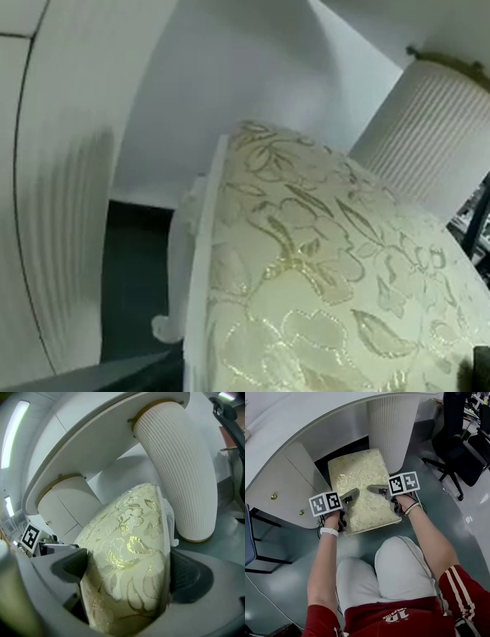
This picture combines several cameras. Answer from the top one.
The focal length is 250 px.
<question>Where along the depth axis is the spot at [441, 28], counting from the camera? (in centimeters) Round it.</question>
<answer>about 28 centimeters</answer>
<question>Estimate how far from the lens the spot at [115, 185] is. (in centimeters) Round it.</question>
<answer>about 66 centimeters</answer>
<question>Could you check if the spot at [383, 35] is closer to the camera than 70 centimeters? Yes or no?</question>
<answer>yes</answer>
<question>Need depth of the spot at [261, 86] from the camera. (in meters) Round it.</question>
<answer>about 0.63 meters</answer>
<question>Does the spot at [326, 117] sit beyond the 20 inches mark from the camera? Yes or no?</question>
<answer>yes</answer>
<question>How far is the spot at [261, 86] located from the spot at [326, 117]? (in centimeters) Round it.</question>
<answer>about 23 centimeters</answer>
